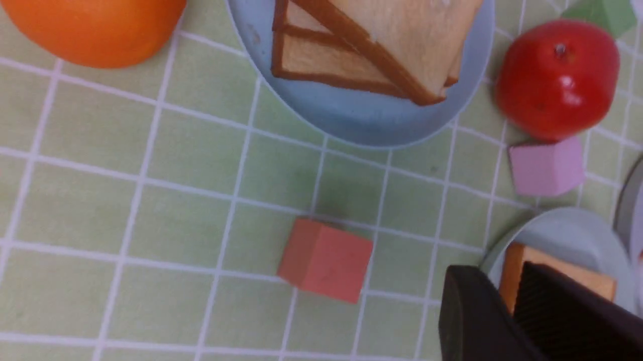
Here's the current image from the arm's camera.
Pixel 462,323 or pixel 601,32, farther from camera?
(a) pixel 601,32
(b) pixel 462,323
a

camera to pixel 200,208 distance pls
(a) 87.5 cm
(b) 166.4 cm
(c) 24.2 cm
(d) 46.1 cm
c

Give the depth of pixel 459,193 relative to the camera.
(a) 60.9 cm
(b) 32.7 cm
b

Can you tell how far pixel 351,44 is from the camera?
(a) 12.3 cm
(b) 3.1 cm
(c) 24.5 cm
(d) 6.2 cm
c

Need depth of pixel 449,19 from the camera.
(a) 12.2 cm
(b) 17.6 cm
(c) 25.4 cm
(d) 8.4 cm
c

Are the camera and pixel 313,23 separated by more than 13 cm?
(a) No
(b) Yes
b

